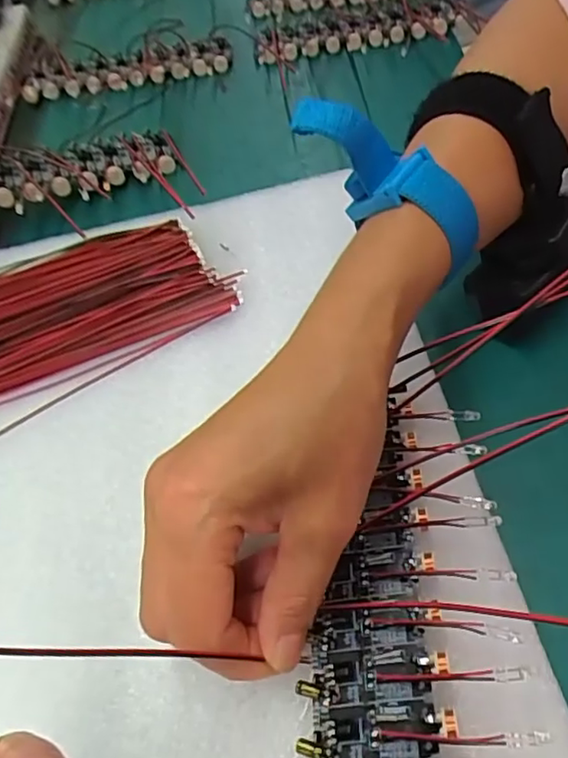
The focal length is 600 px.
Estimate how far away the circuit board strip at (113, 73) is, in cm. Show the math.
Opposite edges: (21, 81), (232, 50)
True size ≈ 15.7 cm
Size in the image = √((232 - 21)² + (81 - 50)²) = 213 px
Depth = focal length · true size / size in the image = 600 · 15.7 / 213 = 44.2 cm
